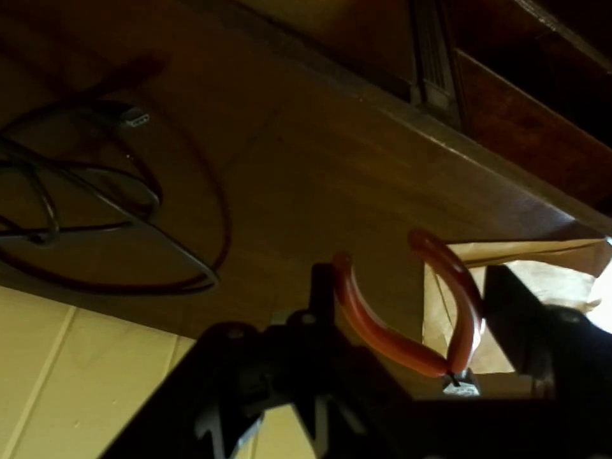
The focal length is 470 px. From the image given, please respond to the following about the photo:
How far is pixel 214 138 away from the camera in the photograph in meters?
0.23

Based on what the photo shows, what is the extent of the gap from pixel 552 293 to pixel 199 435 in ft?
0.83

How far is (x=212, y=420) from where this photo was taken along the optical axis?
0.306 feet

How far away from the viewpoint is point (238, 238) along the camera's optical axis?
287 mm

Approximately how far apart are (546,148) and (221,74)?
10.86 inches

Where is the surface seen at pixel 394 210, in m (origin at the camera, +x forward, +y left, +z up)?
(0.253, -0.048, 0.010)

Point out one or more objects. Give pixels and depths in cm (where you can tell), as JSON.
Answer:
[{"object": "handles", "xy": [396, 348], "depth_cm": 16.5}, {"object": "black cable", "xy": [36, 160]}]

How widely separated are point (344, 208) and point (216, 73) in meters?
0.10

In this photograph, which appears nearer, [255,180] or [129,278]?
[255,180]

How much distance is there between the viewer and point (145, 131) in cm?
22.8

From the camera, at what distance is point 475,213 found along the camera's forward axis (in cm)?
24.8

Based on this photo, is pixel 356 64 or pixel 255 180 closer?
pixel 356 64

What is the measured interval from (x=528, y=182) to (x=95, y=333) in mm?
325

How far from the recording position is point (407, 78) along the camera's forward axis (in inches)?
9.39

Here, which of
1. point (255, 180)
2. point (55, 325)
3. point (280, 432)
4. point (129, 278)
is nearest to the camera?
point (255, 180)

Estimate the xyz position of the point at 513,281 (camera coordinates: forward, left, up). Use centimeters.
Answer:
(14.3, -6.5, -1.6)

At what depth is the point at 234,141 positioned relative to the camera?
228mm

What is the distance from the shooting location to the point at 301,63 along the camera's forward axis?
0.19 meters
